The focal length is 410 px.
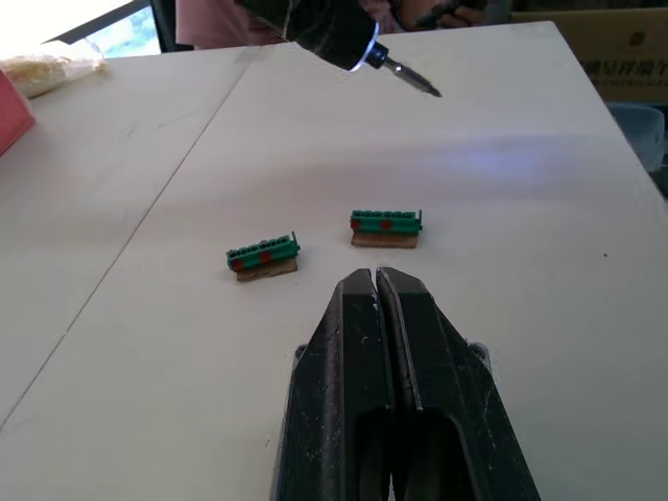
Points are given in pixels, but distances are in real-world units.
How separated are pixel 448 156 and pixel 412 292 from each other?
0.294 metres

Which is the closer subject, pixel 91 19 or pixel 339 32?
pixel 339 32

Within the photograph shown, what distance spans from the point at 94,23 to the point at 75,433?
45.02 inches

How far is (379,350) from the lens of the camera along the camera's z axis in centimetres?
6.5

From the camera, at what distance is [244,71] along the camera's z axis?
55.1cm

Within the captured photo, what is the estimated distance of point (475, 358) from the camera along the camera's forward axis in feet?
0.215

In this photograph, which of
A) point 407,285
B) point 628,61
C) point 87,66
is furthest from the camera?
point 628,61

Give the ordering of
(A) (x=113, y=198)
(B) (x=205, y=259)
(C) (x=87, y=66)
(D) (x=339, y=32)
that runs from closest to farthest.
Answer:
(D) (x=339, y=32)
(B) (x=205, y=259)
(A) (x=113, y=198)
(C) (x=87, y=66)

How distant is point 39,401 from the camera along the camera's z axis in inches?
9.34

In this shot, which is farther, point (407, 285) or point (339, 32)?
point (339, 32)

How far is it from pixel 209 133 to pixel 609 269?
38.0 cm

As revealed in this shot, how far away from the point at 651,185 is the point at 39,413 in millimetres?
421

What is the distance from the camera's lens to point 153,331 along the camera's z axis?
260mm

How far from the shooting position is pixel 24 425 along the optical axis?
0.748 ft

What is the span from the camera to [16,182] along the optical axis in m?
0.423

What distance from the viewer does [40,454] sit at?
21.5 cm

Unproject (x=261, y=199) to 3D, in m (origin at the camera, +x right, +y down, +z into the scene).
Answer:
(-0.059, -0.040, 0.340)

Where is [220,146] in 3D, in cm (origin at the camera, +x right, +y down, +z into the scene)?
(-11.3, -10.2, 41.4)

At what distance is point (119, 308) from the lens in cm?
27.9

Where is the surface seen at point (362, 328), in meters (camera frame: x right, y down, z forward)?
(0.005, 0.013, 0.068)

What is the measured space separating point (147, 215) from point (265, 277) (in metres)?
0.141

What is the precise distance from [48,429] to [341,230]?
8.36 inches

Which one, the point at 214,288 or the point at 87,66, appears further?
the point at 87,66
